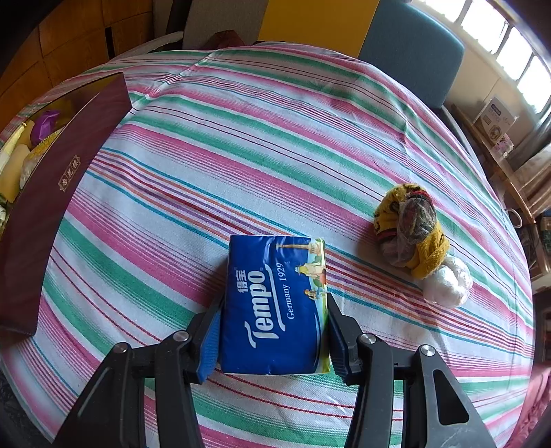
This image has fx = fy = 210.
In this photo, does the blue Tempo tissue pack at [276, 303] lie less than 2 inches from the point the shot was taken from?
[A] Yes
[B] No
[B]
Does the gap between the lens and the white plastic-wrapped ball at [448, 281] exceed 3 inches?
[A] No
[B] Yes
[B]
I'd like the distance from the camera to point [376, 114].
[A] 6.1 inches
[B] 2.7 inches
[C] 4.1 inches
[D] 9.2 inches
[D]
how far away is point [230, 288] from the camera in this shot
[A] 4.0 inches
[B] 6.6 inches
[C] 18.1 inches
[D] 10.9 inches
[A]
